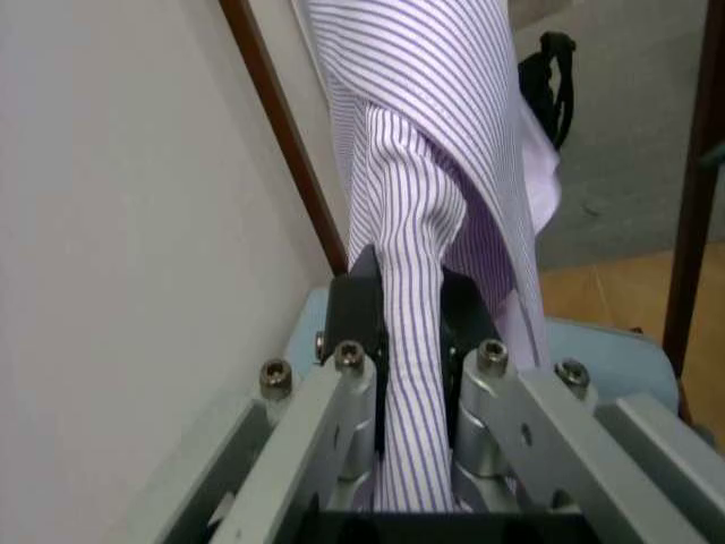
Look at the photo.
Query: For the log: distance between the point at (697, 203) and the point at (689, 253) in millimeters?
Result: approx. 101 mm
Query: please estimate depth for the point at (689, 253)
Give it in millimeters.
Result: approx. 850 mm
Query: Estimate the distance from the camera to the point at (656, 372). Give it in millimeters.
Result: approx. 674 mm
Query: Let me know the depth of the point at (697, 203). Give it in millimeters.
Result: approx. 796 mm
